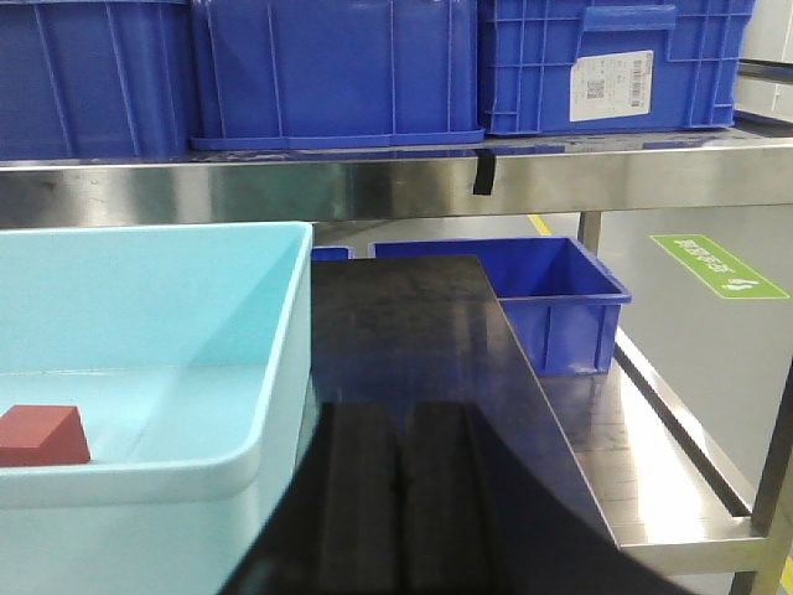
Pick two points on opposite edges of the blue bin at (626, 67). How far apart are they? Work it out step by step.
True size ≈ 30.4 cm
Endpoints: (480, 67), (736, 67)
Apparent size = 736 − 480 = 256 px
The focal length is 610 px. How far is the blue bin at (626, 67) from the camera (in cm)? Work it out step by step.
Depth = focal length × true size ÷ apparent size = 610 × 30.4 ÷ 256 = 72.4 cm
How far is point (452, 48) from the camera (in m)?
0.715
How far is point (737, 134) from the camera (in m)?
0.721
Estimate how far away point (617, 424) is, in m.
1.134
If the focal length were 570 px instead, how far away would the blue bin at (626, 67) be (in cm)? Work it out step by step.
Depth = focal length × true size ÷ apparent size = 570 × 30.4 ÷ 256 = 67.7 cm
